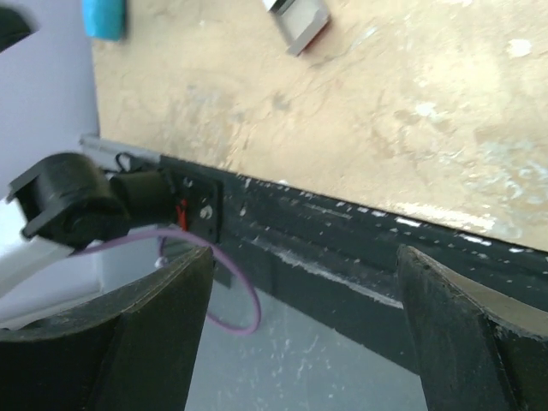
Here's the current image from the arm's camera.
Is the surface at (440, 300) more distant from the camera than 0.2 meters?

No.

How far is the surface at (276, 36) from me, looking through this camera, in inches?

Approximately 12 inches.

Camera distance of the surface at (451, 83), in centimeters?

Approximately 22 centimeters.

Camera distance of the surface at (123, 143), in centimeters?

Approximately 56 centimeters.

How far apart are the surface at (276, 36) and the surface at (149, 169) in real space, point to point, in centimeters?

Approximately 25 centimeters.

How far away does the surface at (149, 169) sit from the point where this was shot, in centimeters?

Approximately 49 centimeters.

